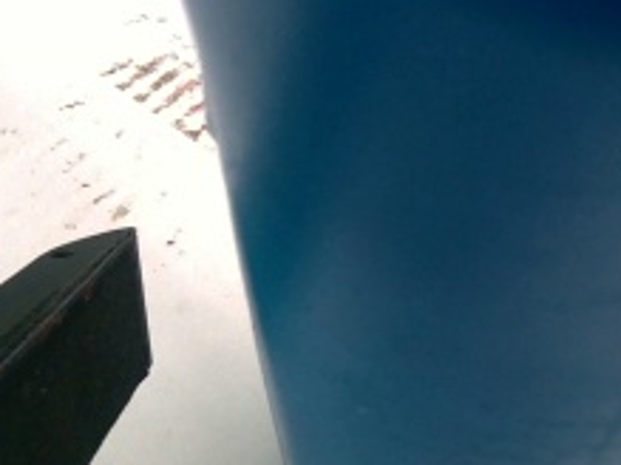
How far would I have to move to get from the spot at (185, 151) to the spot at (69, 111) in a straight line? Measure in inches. I'd say 2.1 in.
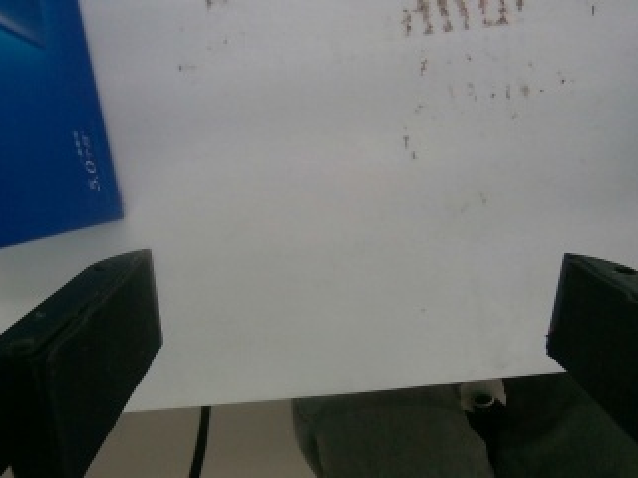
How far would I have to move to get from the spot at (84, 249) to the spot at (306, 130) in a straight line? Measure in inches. I'd say 6.5 in.
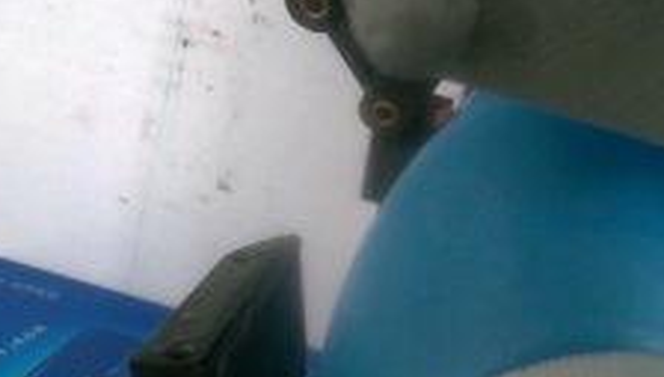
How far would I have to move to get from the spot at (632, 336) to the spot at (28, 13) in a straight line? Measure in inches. I'd say 14.6 in.
